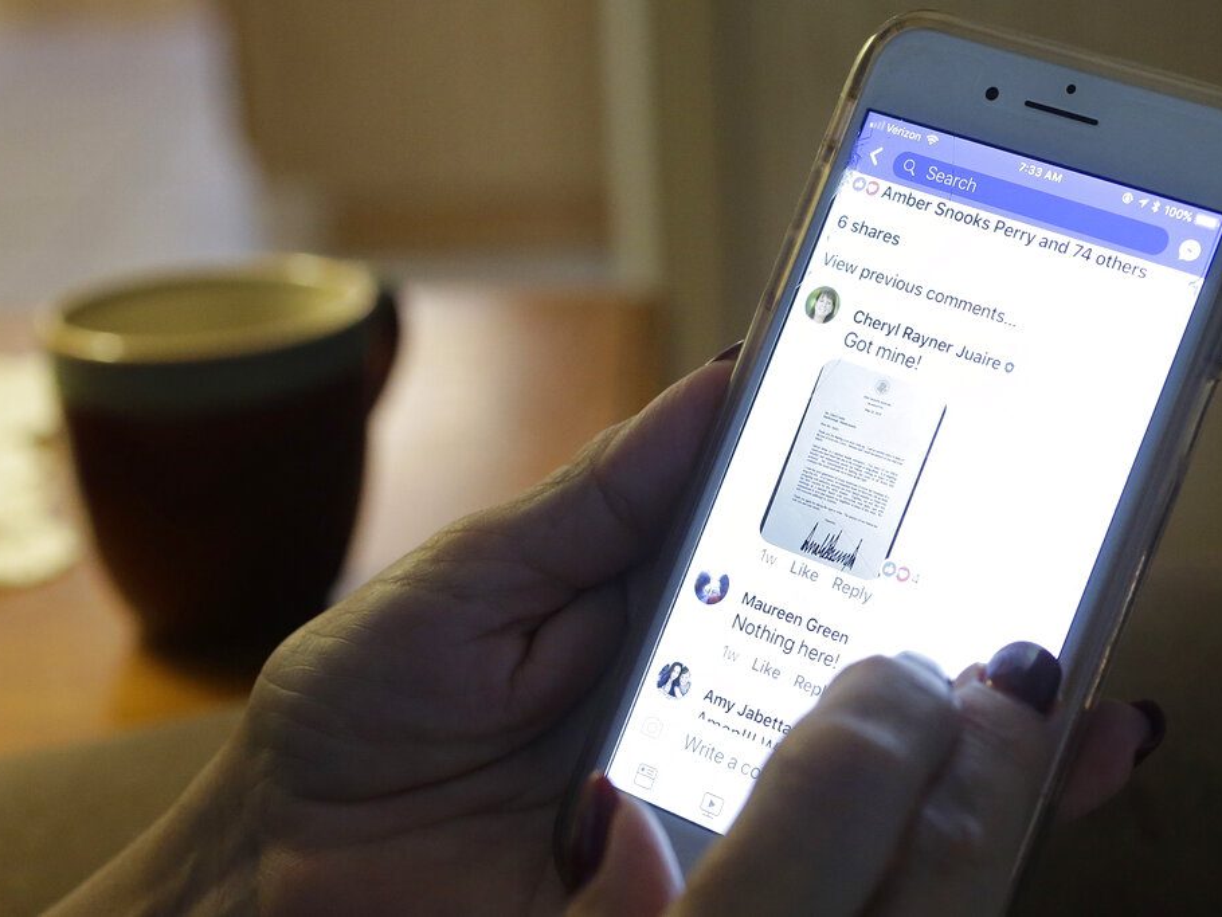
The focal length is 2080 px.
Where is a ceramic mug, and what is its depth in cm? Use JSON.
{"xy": [222, 438], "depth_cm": 52.6}
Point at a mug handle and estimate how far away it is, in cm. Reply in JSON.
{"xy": [382, 343], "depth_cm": 58.1}
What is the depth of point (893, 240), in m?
0.47
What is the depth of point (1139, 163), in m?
0.46
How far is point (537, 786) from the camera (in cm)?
48.7
